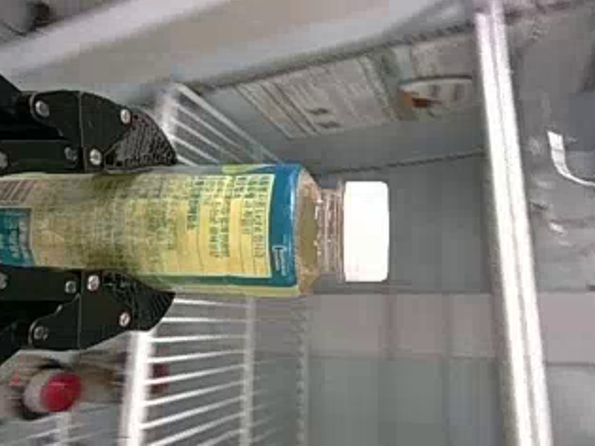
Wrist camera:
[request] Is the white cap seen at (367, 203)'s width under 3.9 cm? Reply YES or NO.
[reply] YES
